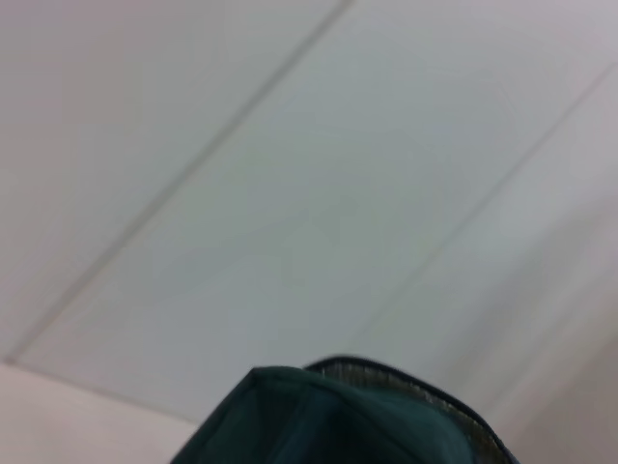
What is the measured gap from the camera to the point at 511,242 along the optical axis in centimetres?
85.9

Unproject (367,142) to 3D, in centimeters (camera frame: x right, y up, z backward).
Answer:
(5.9, 8.4, -53.4)

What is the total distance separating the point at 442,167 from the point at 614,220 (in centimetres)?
62.5

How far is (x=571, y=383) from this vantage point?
1702mm

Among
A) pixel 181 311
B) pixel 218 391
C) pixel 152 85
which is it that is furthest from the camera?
pixel 218 391

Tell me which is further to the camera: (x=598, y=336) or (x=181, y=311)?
(x=598, y=336)

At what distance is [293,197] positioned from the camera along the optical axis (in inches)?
20.33

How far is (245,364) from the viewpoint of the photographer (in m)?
0.62

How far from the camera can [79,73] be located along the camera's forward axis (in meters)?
0.35

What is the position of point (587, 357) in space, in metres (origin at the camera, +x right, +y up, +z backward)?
(0.789, -0.339, -1.647)

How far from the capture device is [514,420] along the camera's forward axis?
151.3 centimetres

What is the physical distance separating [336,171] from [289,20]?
0.515 ft

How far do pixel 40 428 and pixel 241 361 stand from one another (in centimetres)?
23.8

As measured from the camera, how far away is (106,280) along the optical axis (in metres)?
0.44

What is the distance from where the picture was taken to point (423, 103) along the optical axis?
549 millimetres

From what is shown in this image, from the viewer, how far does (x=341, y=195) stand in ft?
1.82

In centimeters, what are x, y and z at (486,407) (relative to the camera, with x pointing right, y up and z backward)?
(39.4, -37.1, -127.6)

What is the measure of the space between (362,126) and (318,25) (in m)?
0.11

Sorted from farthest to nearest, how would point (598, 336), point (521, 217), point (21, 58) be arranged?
point (598, 336) → point (521, 217) → point (21, 58)

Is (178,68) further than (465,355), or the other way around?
(465,355)

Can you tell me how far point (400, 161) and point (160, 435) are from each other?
0.34m

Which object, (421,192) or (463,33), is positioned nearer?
(463,33)

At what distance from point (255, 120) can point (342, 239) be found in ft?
0.64
